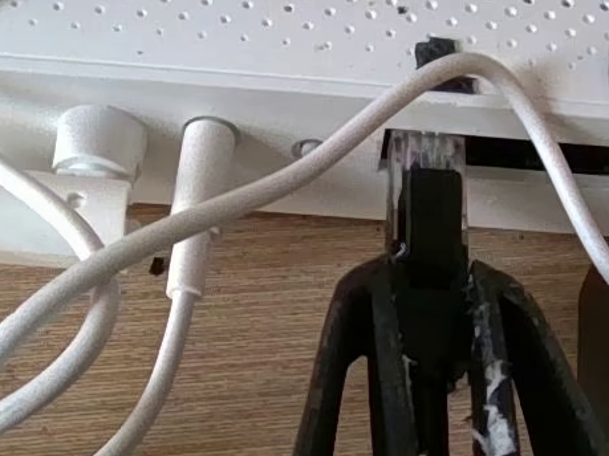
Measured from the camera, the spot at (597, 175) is 16.3 cm away.
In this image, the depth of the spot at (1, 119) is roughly 16.2 cm.
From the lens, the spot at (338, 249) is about 17.5 cm away.
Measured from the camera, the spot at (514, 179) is 16.4 cm away.
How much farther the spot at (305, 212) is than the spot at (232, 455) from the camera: 2.4 cm.
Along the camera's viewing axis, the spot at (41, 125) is 16.2 cm out.
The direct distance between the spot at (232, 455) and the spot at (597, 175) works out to 8.6 cm.
